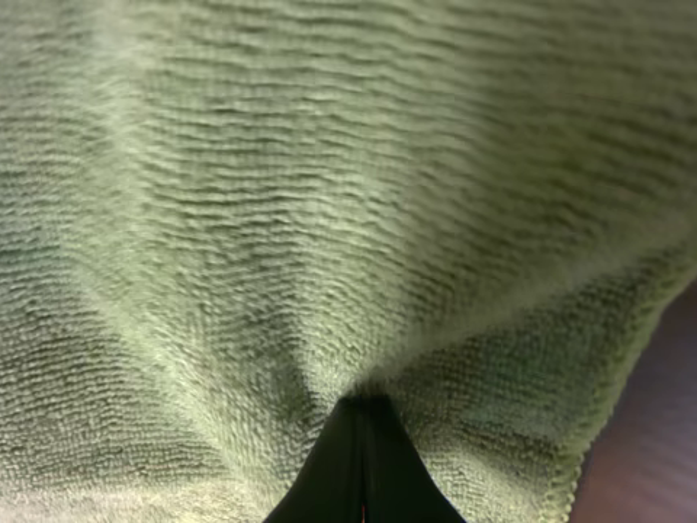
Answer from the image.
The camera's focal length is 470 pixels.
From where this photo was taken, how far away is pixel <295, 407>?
About 96 millimeters
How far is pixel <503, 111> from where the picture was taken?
About 66 millimeters
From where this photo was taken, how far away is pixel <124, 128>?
About 76 millimeters
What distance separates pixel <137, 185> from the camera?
About 79 millimeters
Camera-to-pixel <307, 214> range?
About 78 millimeters
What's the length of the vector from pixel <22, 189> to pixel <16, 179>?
About 2 millimeters
